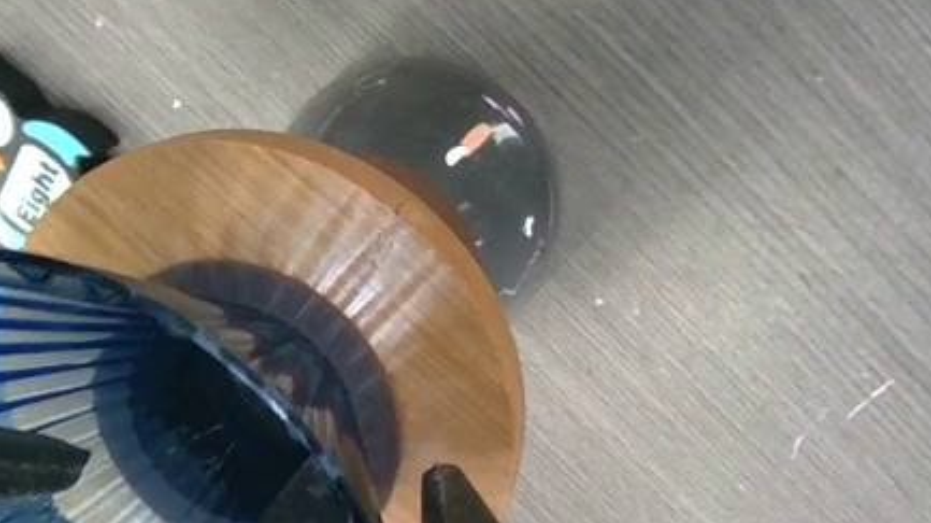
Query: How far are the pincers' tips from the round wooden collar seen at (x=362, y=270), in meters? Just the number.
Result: 0.033
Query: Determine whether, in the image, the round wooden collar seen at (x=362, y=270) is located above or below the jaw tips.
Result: above
